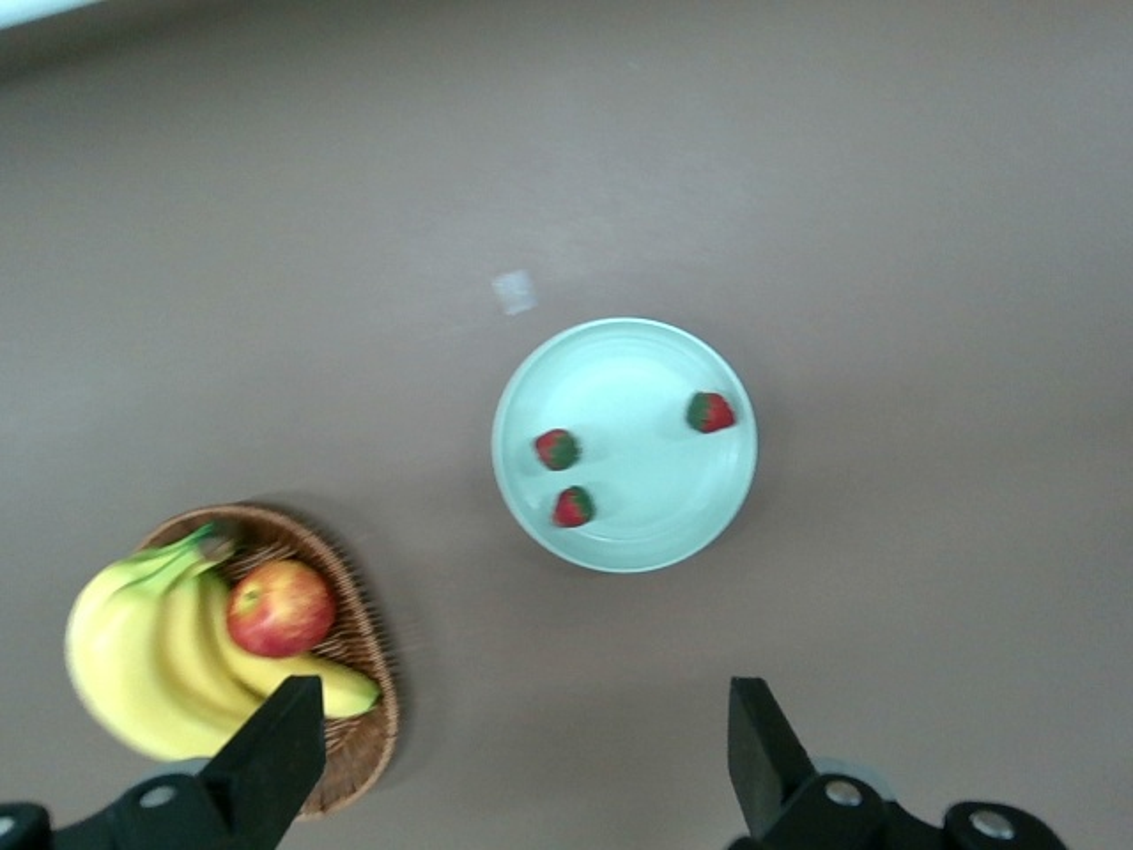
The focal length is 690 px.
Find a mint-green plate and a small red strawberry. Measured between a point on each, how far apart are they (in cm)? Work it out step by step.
Mint-green plate: pixel (615, 381), depth: about 53.4 cm
Small red strawberry: pixel (710, 415), depth: about 51.1 cm
Gap across the image: about 7.5 cm
Depth gap = 53.4 - 51.1 = 2.3 cm
Straight-line distance = sqrt(gap across the image^2 + depth gap^2) = sqrt(7.5^2 + 2.3^2) = 7.8 cm
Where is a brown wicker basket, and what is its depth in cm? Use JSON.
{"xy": [273, 532], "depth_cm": 54.4}
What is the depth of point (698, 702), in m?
0.577
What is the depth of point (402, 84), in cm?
51.0
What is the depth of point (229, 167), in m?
0.525
